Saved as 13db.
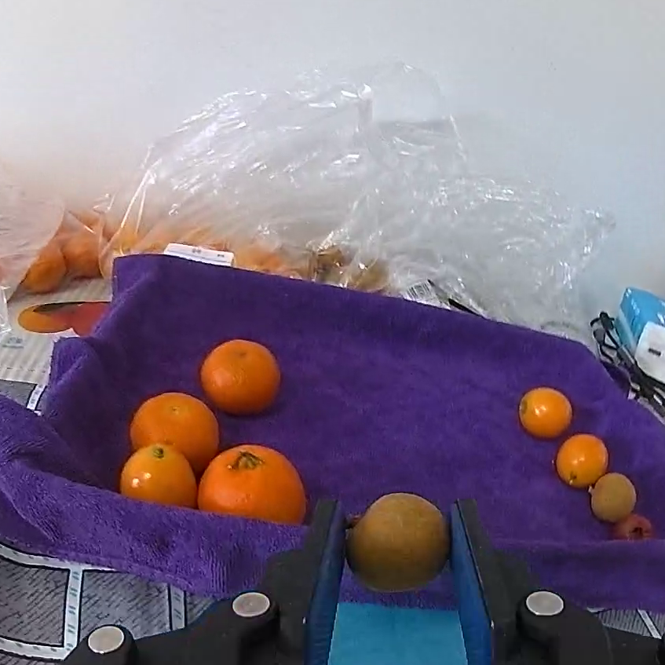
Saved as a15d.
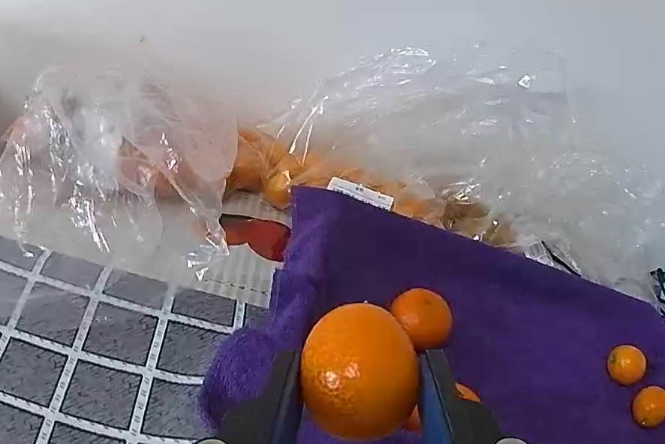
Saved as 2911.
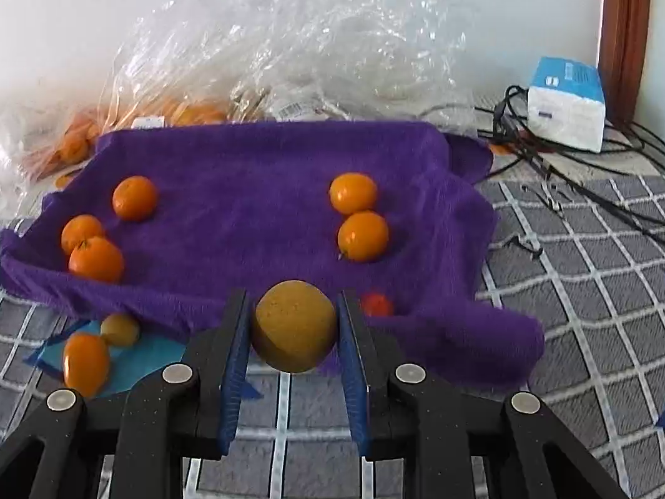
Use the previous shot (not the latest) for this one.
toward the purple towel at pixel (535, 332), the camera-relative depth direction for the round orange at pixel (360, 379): farther
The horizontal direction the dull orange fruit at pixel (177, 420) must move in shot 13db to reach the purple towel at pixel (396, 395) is right.
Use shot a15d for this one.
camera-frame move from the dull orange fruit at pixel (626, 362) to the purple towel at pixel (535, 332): 7.0 centimeters left, 2.3 centimeters up and 3.4 centimeters forward
